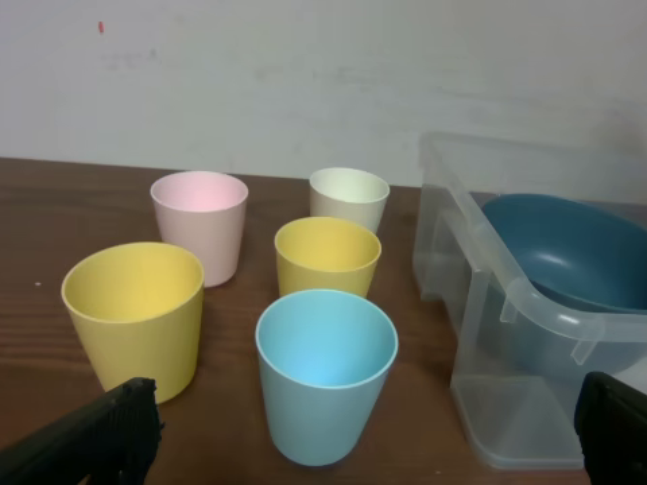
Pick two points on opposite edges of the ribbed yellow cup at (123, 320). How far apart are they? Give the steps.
True span ≈ 7.1 cm
Edge pixels: (71, 317), (200, 325)
Span in pixels = √((200 - 71)² + (325 - 317)²) = 129 px
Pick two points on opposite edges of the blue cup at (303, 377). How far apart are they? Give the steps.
True span ≈ 6.2 cm
Edge pixels: (260, 377), (384, 377)
Span in pixels = 384 - 260 = 124 px
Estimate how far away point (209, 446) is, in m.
0.258
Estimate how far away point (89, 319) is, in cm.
22.1
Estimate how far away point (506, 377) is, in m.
0.237
